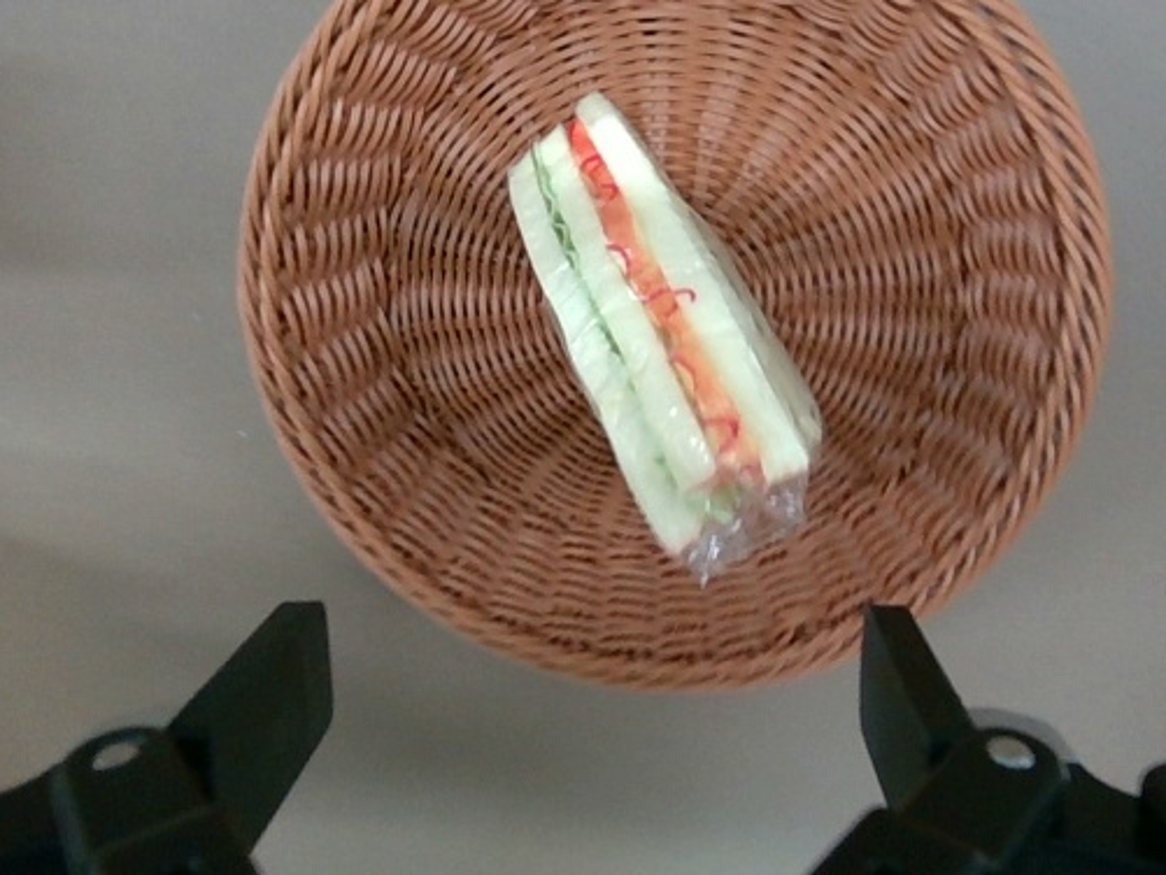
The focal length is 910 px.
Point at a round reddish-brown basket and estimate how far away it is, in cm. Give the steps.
Pixel: (385, 110)
Opposite edges: (239, 305), (1107, 232)
Size in pixels = √((1107 − 239)² + (305 − 232)²) = 871 px
Real size ≈ 28.8 cm
Depth = focal length × real size ÷ size in pixels = 910 × 28.8 ÷ 871 = 30.1 cm
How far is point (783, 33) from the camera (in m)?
0.317
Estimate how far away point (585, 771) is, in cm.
42.6
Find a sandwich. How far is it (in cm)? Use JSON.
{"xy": [662, 340], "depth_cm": 25.8}
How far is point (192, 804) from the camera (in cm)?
9.4
